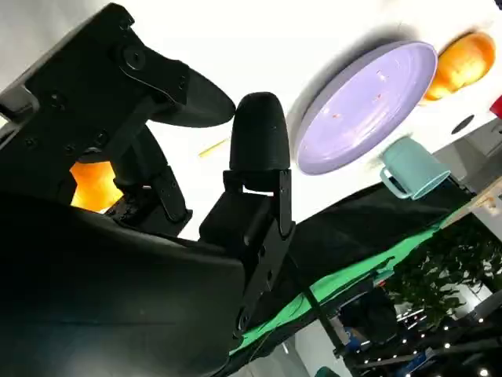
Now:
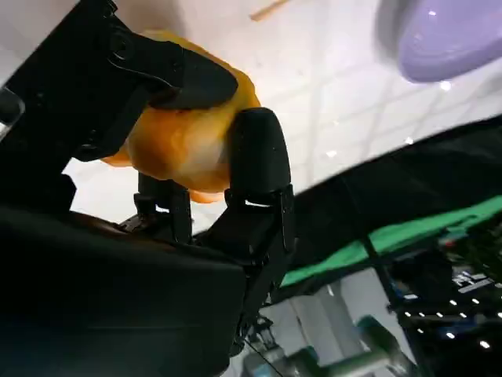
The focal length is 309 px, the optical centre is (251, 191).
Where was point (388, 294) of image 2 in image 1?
[333, 339]
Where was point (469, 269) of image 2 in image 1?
[409, 305]
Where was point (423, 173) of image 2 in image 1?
[345, 226]
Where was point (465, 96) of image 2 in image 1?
[355, 173]
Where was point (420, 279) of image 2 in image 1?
[369, 322]
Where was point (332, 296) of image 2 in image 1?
[287, 354]
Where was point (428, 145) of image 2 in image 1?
[346, 202]
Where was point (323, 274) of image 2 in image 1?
[274, 331]
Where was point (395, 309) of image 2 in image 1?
[341, 352]
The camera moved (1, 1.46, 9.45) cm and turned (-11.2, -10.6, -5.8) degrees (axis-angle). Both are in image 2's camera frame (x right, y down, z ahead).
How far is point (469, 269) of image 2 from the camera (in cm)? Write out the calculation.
Match in image 1: (409, 305)
Lens distortion: small
With the camera's turn undone = (409, 305) rotated by (11.2, 10.6, 5.8) degrees = (466, 268)
Disparity in x = 466 - 469 = -3 px, too small to triangulate
Depth ~ 391.0 cm
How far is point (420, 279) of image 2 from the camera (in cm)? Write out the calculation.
Match in image 1: (369, 322)
Lens distortion: small
With the camera's turn undone = (369, 322) rotated by (11.2, 10.6, 5.8) degrees = (418, 277)
Disparity in x = 418 - 420 = -2 px, too small to triangulate
Depth ~ 322.3 cm
